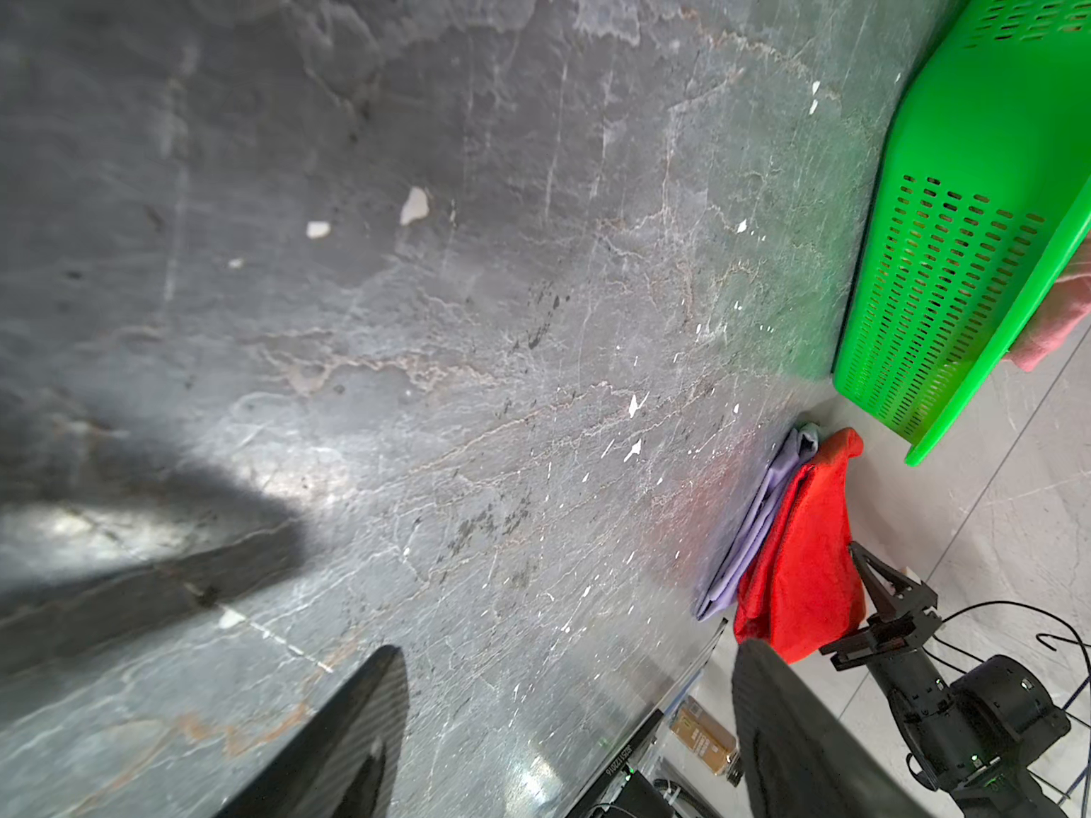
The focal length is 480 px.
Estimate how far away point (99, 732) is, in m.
0.079
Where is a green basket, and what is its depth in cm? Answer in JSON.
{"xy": [1033, 107], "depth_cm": 21.3}
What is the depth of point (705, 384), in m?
0.221
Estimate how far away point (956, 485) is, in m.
0.571
